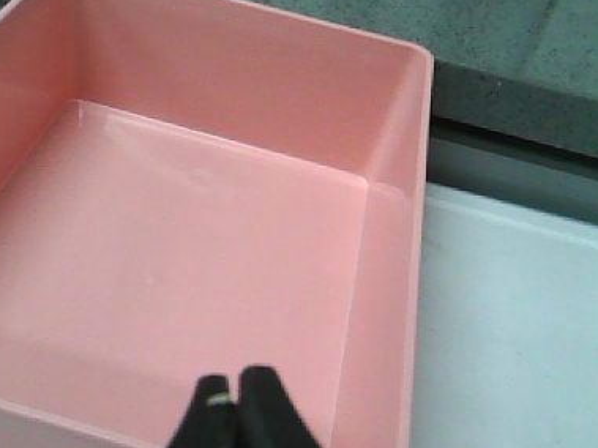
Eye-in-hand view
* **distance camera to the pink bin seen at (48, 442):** 24.9 centimetres
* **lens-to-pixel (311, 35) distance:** 48.8 centimetres
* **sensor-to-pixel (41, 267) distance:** 41.3 centimetres
